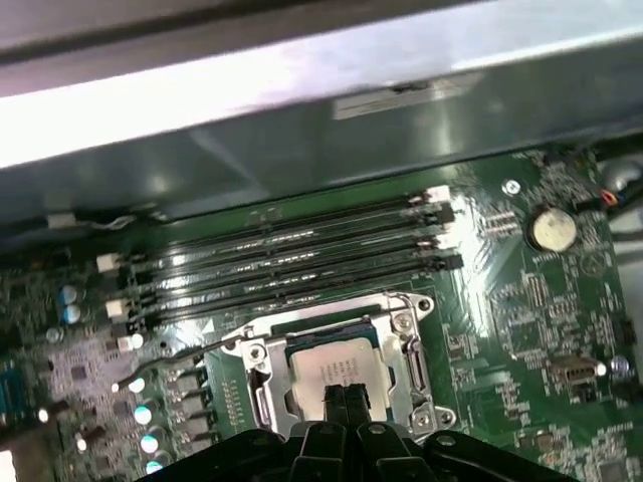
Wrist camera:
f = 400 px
To push the cpu toward the coin battery at pixel column 552, row 229, should I put my hand on the right or left side of the cpu, as seen from the camera? left
Suppose the coin battery at pixel column 552, row 229 gets carried past the cpu to its far side. Would it go left or right across the image? left
If you rotated this photo by 180 degrees, would the coin battery at pixel column 552, row 229 be the higher of the two, compared with the cpu? no
